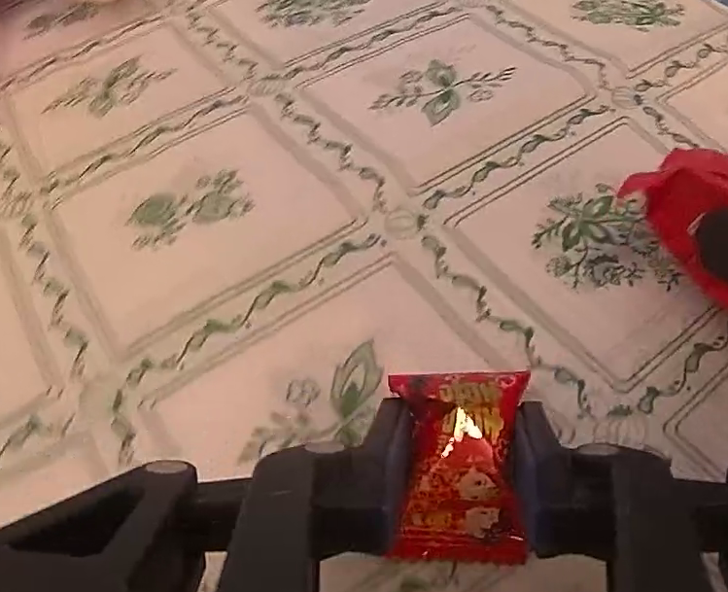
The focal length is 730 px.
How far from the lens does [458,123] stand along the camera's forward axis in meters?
0.241

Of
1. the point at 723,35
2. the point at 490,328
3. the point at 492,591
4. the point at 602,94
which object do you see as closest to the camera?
the point at 492,591

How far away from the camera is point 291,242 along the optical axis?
0.212 metres

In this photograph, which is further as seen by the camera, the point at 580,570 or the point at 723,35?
the point at 723,35

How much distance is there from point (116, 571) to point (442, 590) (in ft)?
0.312

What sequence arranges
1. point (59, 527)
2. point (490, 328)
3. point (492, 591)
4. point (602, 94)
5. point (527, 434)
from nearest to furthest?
point (59, 527) → point (527, 434) → point (492, 591) → point (490, 328) → point (602, 94)

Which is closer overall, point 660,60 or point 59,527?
point 59,527

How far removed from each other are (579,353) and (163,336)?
0.111m

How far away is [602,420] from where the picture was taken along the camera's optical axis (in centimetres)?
17.1

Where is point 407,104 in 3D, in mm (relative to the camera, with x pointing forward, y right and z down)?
(249, 15, -67)

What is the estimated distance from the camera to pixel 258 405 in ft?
0.590

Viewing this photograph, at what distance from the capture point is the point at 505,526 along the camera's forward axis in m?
0.131

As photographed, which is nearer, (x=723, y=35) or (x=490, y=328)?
(x=490, y=328)

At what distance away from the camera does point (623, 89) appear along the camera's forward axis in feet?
0.819

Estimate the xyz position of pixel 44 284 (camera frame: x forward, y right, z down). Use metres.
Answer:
(0.208, -0.099, -0.002)

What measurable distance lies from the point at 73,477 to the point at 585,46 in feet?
0.780

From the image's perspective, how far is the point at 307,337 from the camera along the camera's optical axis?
0.192 m

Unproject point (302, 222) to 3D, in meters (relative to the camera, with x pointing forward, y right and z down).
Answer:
(0.217, -0.019, -0.022)

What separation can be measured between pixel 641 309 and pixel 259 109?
149mm

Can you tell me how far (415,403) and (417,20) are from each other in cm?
19.2

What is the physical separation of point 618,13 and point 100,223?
0.224 meters

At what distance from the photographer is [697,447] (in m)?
0.163

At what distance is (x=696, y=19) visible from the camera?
0.277 meters
